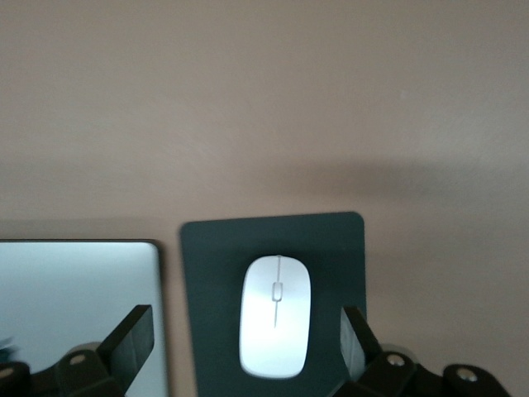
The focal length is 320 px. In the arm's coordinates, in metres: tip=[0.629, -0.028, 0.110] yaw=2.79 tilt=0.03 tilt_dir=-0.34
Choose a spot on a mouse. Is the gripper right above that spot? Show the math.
Mouse: pixel (274, 324)
Going straight down, the gripper lands at: (258, 264)
Gap right in the image ~ 0.013 m
Gap up in the image ~ -0.050 m
Image right, in the arm's axes = (cos(yaw), sin(yaw)) = (cos(2.79), sin(2.79)) = (-0.939, 0.344)
Image up, in the arm's axes = (-sin(yaw), cos(yaw)) = (-0.344, -0.939)
Move = gap right * image right + gap up * image up = 0.013 * (-0.939, 0.344) + (-0.050) * (-0.344, -0.939) = (0.005, 0.051) m
Target = tip + move = (0.629, -0.028) + (0.005, 0.051) = (0.634, 0.023) m
Distance to move = sqrt(0.005**2 + 0.051**2) = 0.051 m
Lined up (within 0.02 m)? 0.051 >= 0.02, so no
